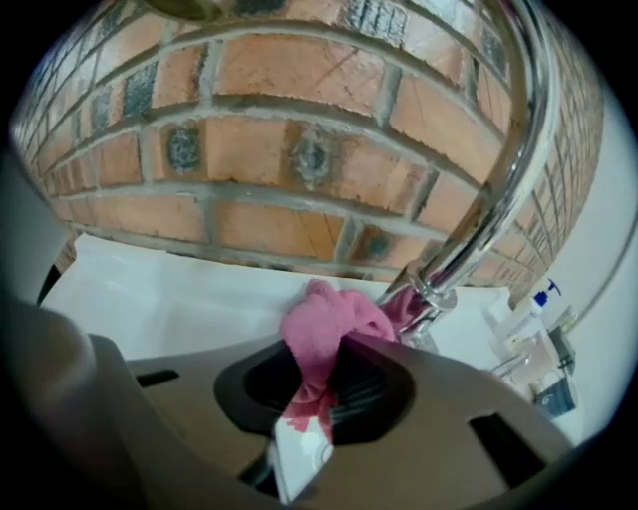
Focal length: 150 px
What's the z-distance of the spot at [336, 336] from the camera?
Approx. 8.2 cm
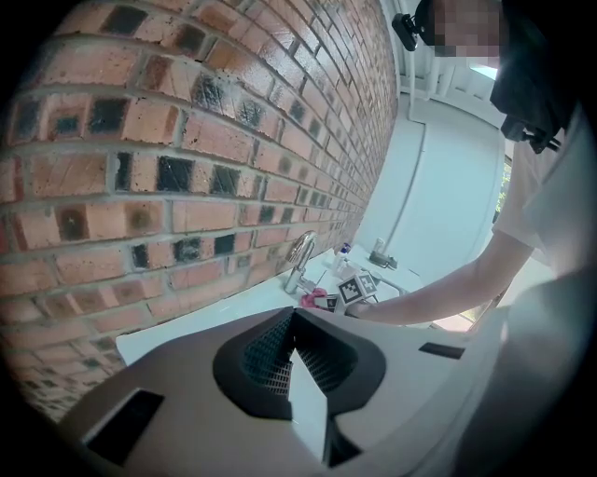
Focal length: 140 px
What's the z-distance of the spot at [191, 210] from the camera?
Approx. 18.5 cm
